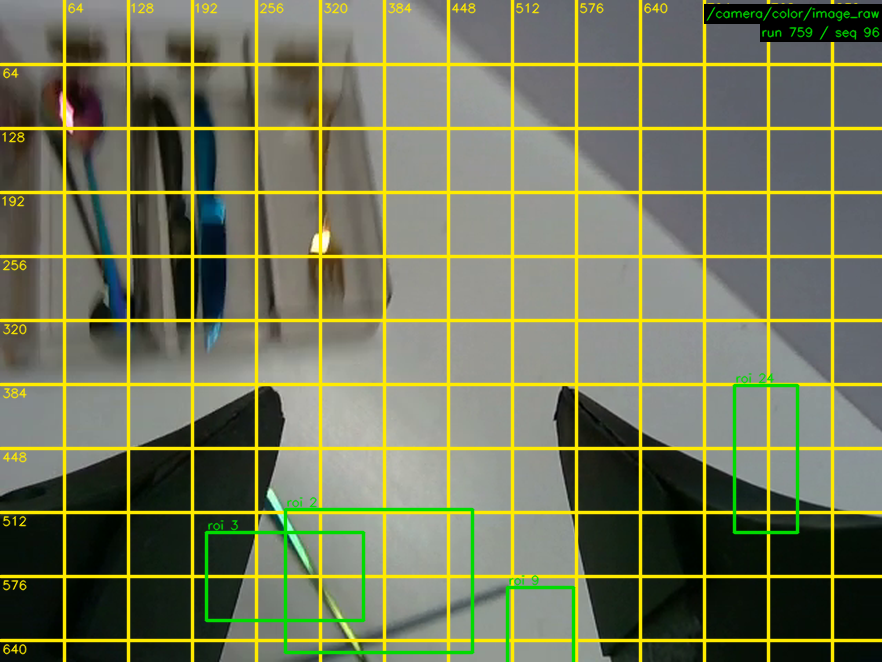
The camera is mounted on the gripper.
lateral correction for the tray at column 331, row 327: Left.
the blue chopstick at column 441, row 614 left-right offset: Right: 0.6 centimetres.
